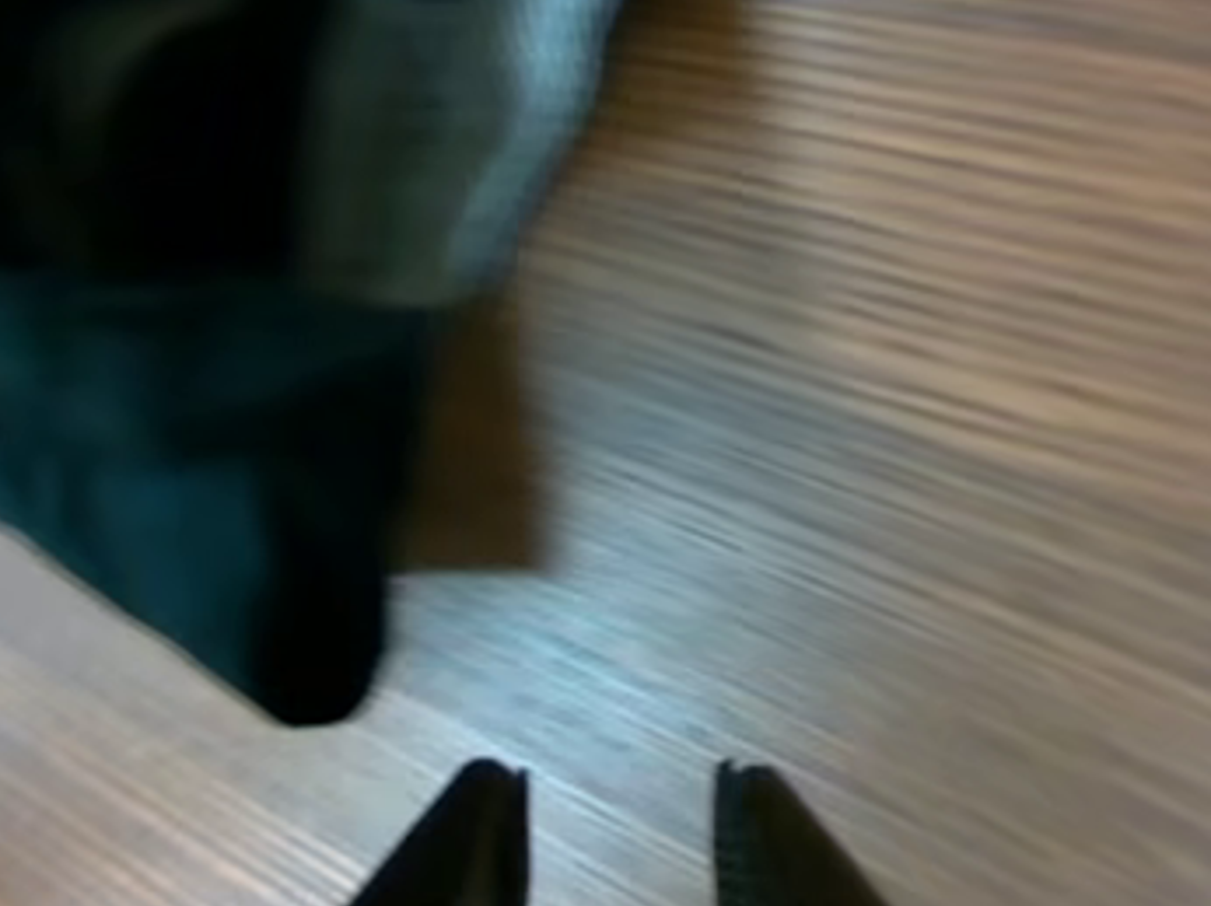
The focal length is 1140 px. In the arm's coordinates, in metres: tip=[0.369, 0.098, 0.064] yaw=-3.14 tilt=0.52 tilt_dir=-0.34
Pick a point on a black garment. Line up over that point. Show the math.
Black garment: pixel (134, 68)
Where the gripper would land: (873, 531)
Gap right in the picture ≈ -0.112 m
Gap up in the picture ≈ 0.062 m
Picture right, in the arm's axes = (cos(yaw), sin(yaw)) = (cos(-3.14), sin(-3.14)) = (-1.000, -0.002)
Picture up, in the arm's axes = (-sin(yaw), cos(yaw)) = (0.002, -1.000)
Move = gap right · picture right + gap up · picture up = -0.112 · (-1.000, -0.002) + 0.062 · (0.002, -1.000) = (0.112, -0.062) m
Target = tip + move = (0.369, 0.098) + (0.112, -0.062) = (0.481, 0.036) m
Length of the move = √(0.112² + (-0.062)²) = 0.128 m
Lined up to begin with (within 0.02 m)? 0.128 ≥ 0.02, so no
